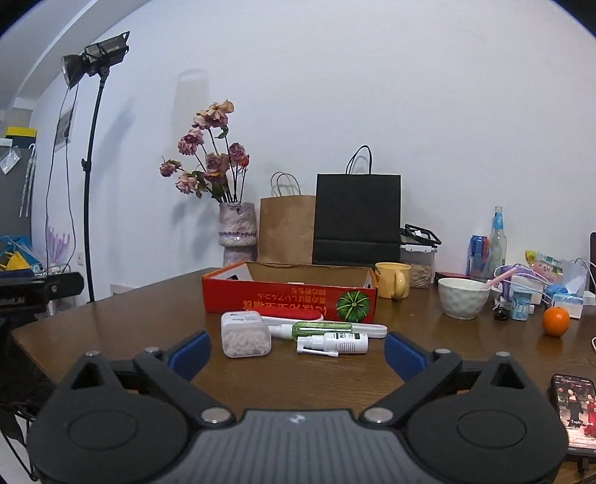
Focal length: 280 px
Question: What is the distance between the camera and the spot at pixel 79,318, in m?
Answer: 0.422m

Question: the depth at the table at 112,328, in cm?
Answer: 40.5cm

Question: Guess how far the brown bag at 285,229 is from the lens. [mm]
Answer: 886mm

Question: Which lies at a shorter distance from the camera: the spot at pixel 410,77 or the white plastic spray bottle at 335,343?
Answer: the white plastic spray bottle at 335,343

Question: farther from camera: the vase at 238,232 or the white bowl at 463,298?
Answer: the vase

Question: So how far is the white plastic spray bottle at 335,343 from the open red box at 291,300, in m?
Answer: 0.144m

